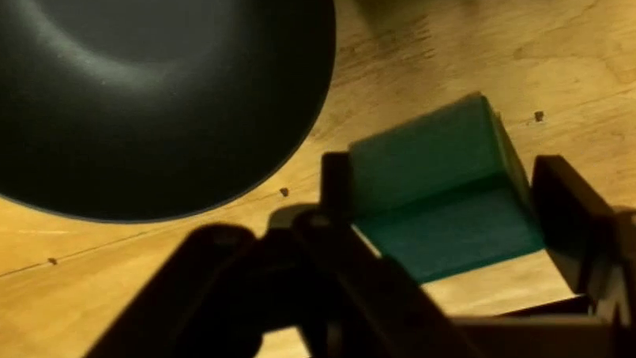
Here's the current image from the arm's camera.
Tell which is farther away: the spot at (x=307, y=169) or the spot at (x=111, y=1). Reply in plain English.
Between the spot at (x=307, y=169) and the spot at (x=111, y=1), the more distant from the lens is the spot at (x=307, y=169).
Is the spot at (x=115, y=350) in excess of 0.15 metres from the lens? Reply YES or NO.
NO
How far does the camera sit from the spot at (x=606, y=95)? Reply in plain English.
Seen from the camera, the spot at (x=606, y=95) lies at a depth of 0.271 metres.
